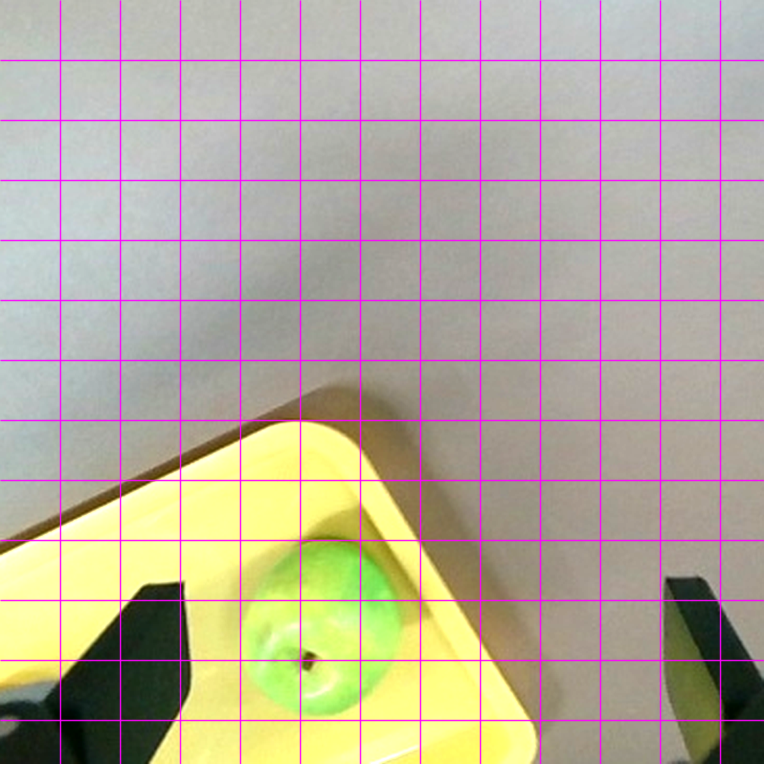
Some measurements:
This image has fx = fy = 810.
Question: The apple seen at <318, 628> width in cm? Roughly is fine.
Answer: The real-world width of the apple seen at <318, 628> is close to 8 cm.

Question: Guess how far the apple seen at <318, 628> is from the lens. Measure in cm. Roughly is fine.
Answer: The scene depth at the apple seen at <318, 628> is 39 cm.

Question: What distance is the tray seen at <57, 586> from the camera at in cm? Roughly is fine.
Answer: The range from the camera to the tray seen at <57, 586> is 46 cm.

